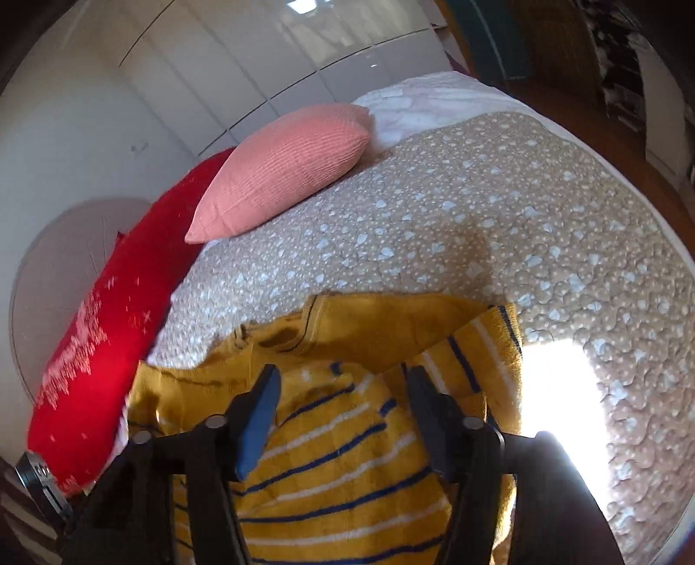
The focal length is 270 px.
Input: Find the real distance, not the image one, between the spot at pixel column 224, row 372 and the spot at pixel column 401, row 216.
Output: Best guess: 0.279 m.
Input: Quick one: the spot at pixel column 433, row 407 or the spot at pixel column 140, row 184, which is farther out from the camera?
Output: The spot at pixel column 140, row 184, by depth.
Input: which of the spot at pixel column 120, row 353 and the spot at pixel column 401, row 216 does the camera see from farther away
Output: That would be the spot at pixel column 120, row 353.
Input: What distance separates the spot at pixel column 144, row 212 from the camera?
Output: Roughly 1.379 m from the viewpoint.
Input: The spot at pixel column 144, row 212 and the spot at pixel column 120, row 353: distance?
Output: I get 1.456 m.
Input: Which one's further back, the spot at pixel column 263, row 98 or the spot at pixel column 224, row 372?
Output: The spot at pixel column 263, row 98, I'd say.
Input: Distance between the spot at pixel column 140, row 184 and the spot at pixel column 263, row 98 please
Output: 1.083 m or so.
